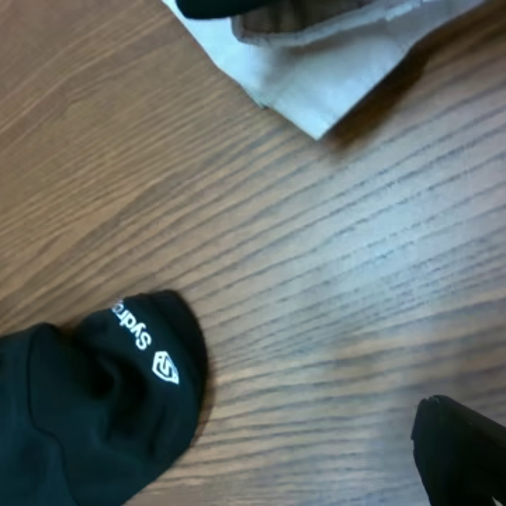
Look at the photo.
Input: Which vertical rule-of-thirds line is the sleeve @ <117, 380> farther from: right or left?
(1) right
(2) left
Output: (1)
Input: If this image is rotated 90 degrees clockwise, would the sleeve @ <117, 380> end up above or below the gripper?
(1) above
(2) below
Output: (1)
